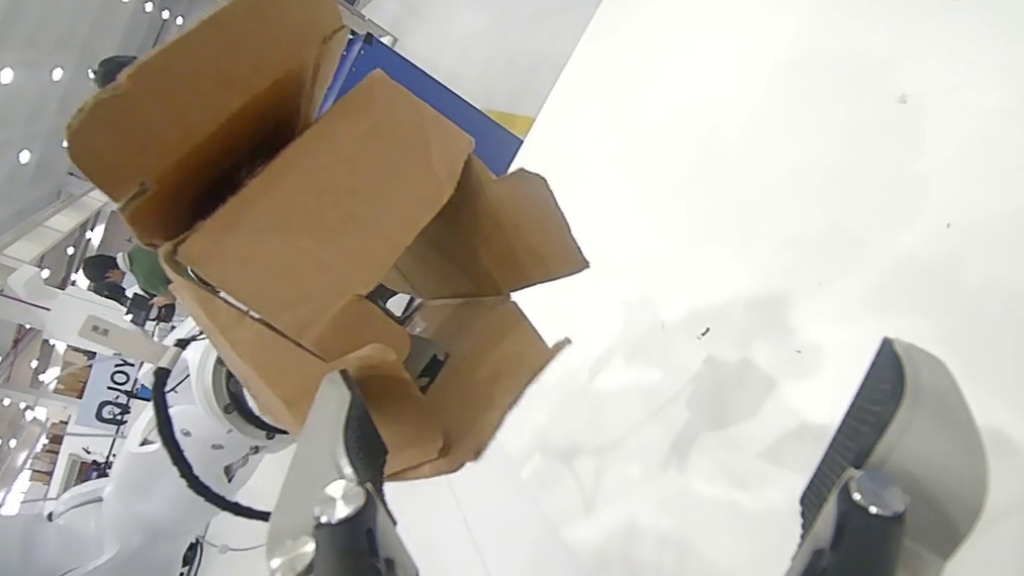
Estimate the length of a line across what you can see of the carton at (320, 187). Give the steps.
Actual span: about 13.2 cm
Opposite edges: (197, 24), (499, 422)
Span in the image = sqrt((499 - 197)^2 + (422 - 24)^2) = 500 px
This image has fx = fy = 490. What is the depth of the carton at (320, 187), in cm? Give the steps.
Depth = focal length * actual span / span in the image = 490 * 13.2 / 500 = 12.9 cm
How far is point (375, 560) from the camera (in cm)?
7.4
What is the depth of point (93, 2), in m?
4.23
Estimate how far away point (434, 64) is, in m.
3.65
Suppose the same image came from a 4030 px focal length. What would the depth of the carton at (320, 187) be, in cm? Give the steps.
Depth = focal length * actual span / span in the image = 4030 * 13.2 / 500 = 106.4 cm
